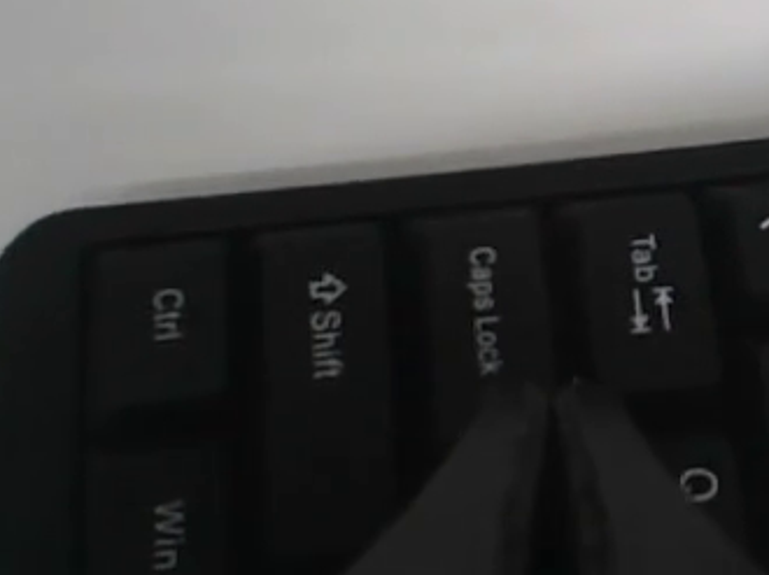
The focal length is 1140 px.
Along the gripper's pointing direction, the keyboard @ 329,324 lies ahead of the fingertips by 0.8 in.
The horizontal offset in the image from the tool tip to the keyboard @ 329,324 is 1.0 in to the left.
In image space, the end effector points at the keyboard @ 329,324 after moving up.
